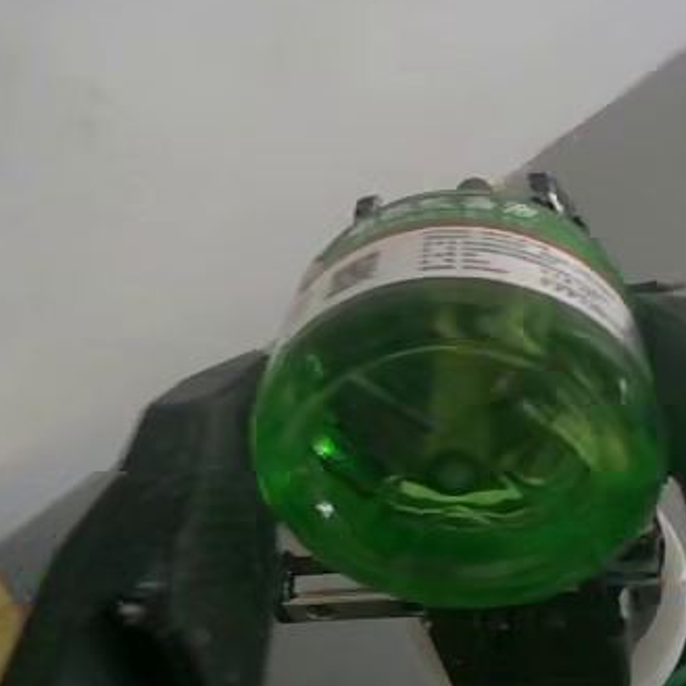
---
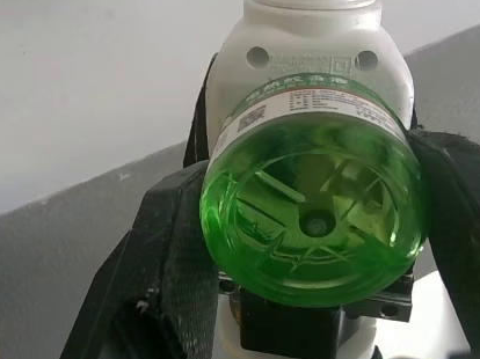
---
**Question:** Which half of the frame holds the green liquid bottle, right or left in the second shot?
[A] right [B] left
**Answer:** A

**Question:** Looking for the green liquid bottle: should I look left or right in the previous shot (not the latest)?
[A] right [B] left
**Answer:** A

